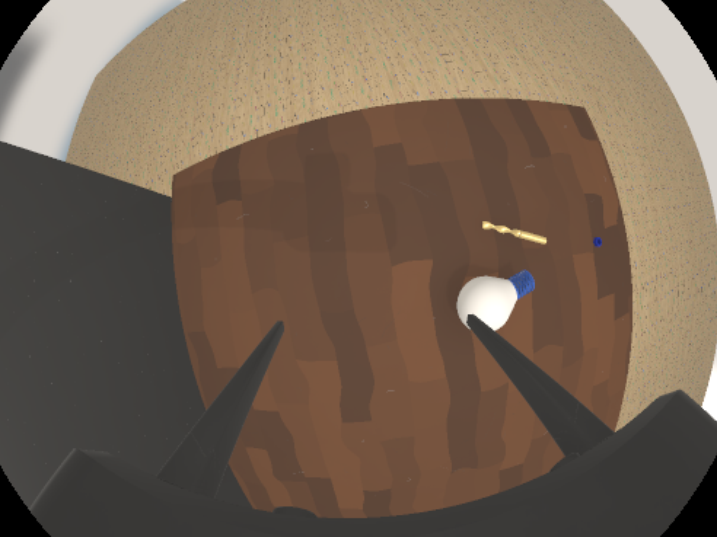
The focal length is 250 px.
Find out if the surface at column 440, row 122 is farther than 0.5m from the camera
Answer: No
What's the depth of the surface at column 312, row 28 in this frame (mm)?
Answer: 1260mm
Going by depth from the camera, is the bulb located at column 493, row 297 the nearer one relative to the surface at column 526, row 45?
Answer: Yes
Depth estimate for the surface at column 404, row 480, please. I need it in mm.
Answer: 272mm
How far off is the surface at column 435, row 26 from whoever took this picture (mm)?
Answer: 1161mm
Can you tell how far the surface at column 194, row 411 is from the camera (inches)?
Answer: 14in
